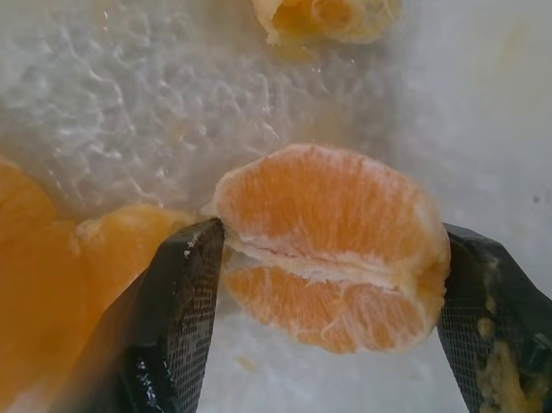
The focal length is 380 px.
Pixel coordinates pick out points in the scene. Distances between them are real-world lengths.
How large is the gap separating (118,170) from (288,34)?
0.056 m

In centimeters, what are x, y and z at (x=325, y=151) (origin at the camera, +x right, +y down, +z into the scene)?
(1.1, -1.3, 8.6)

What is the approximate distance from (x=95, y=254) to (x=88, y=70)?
0.046m

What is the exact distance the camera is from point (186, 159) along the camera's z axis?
10.1 centimetres

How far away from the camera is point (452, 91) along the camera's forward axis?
102 mm

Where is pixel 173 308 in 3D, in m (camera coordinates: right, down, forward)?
(-0.017, 0.017, 0.065)

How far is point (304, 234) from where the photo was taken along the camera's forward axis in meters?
0.088

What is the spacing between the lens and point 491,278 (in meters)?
0.070

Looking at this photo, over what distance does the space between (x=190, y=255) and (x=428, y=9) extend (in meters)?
0.086

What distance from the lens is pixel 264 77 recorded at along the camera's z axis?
9.9 cm

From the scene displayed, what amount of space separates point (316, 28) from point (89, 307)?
0.088 m

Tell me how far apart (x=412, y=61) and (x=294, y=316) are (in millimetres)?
74

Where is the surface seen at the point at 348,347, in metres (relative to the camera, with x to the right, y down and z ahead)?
(0.017, 0.034, 0.090)

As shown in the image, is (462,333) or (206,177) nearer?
(462,333)

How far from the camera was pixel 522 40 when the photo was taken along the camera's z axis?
0.098 metres

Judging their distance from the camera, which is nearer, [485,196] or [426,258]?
[426,258]

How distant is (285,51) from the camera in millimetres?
98

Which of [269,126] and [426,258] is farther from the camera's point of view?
[269,126]

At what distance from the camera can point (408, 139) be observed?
10.6 centimetres

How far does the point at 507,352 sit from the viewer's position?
0.065 metres

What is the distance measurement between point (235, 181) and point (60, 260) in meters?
0.045
